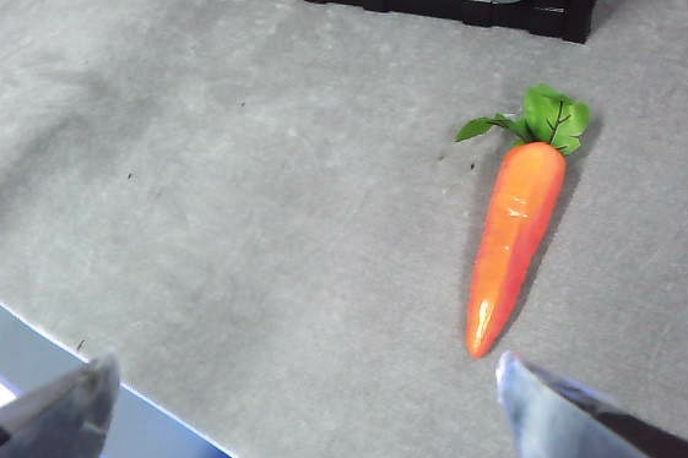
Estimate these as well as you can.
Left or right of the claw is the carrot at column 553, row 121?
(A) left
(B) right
B
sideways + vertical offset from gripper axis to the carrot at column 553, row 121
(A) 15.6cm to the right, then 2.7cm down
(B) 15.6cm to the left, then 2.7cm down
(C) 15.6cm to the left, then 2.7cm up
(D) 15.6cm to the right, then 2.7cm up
D
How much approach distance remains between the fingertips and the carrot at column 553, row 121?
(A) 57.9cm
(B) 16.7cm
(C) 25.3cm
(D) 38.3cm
C
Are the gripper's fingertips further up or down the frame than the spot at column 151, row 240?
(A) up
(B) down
B
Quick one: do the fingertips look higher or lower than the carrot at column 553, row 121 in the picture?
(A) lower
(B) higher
A
